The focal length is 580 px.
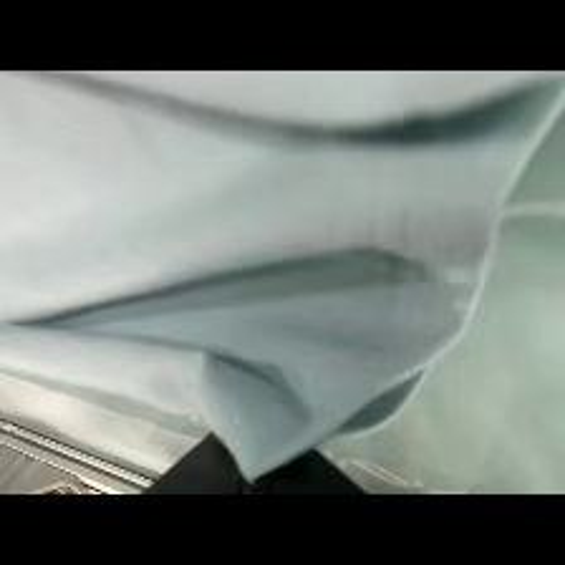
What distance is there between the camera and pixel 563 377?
16.3 cm

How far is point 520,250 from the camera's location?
5.61 inches

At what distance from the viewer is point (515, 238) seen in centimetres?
14.1

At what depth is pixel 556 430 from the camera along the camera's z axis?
17.9 cm
